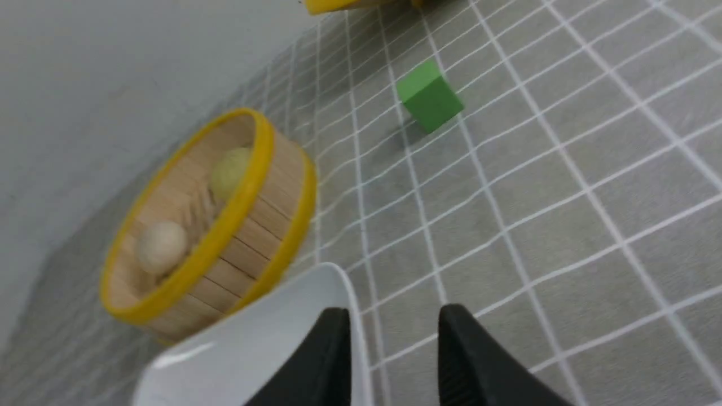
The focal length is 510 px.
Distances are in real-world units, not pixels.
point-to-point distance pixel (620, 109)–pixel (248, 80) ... 657 mm
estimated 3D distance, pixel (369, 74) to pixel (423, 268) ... 294 mm
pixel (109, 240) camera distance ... 834 mm
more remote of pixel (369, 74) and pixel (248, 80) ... Pixel (248, 80)
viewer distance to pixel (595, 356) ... 218 mm
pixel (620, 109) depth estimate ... 293 mm
